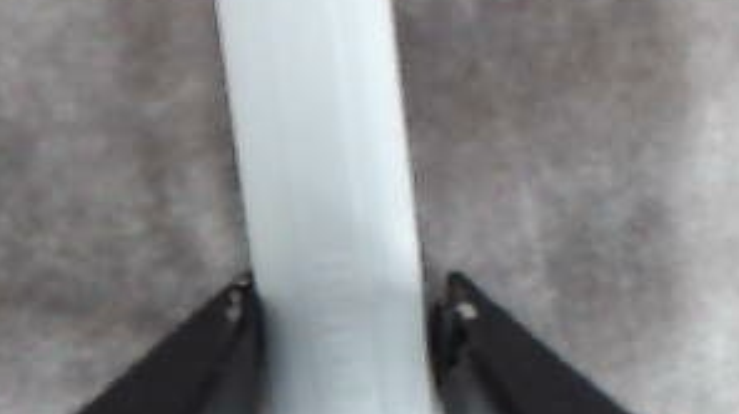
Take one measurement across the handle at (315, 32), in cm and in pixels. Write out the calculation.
True size: about 1.8 cm
Edges: (221, 45), (392, 22)
Size in pixels = sqrt((392 - 221)^2 + (45 - 22)^2) = 173 px
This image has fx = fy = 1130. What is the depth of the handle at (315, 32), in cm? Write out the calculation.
Depth = focal length * true size / size in pixels = 1130 * 1.8 / 173 = 11.8 cm
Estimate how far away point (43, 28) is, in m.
0.13
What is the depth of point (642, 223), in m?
0.14
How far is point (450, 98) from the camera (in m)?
0.14
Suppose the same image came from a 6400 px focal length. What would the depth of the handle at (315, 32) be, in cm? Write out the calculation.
Depth = focal length * true size / size in pixels = 6400 * 1.8 / 173 = 66.6 cm
